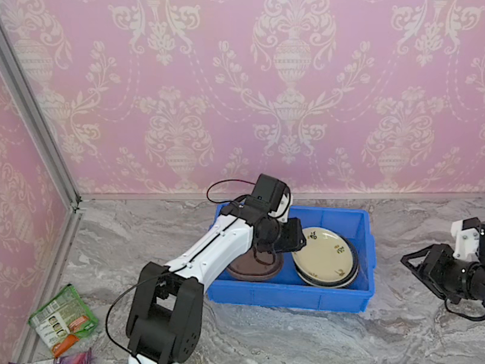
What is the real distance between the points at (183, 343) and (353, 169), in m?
0.758
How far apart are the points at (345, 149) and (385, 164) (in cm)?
12.6
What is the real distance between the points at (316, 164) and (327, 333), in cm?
45.7
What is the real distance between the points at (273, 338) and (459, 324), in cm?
41.4
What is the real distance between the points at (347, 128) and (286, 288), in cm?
43.9
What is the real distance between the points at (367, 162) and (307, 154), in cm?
16.3
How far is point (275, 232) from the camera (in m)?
0.900
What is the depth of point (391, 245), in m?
1.133
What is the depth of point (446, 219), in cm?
119.1
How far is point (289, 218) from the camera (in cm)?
94.4
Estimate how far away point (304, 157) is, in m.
1.169
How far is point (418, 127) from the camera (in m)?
1.099
